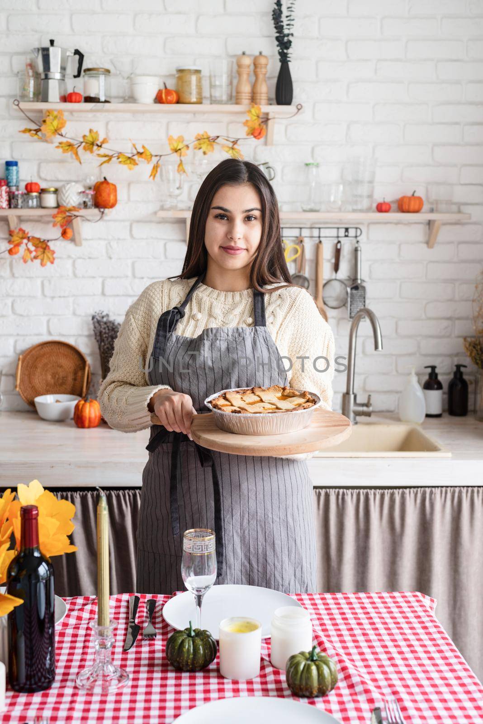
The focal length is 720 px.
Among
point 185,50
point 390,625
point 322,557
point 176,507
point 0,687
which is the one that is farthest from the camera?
point 185,50

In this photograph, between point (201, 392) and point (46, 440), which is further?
point (46, 440)

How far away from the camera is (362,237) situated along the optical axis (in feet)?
9.89

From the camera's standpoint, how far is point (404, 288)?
304 cm

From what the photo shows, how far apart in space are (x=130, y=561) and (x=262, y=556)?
836 mm

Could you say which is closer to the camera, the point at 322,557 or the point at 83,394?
the point at 322,557

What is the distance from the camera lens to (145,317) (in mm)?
1820

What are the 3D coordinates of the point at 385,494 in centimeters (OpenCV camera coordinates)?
(48, 44, 241)

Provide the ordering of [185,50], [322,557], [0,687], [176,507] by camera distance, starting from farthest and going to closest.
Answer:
[185,50] > [322,557] > [176,507] > [0,687]

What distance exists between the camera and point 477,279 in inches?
119

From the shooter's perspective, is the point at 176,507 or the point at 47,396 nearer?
the point at 176,507

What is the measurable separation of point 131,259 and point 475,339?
4.85ft

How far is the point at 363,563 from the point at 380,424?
2.05ft

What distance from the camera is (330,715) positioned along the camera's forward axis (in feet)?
3.25

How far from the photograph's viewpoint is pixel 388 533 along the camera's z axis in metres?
2.43

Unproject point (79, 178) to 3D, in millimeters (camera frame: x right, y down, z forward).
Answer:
(-661, -747, 2934)

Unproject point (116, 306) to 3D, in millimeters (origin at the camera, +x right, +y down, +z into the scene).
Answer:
(-524, -233, 3006)

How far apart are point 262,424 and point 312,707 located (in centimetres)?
52

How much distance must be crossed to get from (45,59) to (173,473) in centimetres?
186

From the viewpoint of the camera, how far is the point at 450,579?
2.44 meters

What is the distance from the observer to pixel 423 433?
2703 millimetres

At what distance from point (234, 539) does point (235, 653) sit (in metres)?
0.63

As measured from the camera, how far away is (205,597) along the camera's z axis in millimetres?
1327
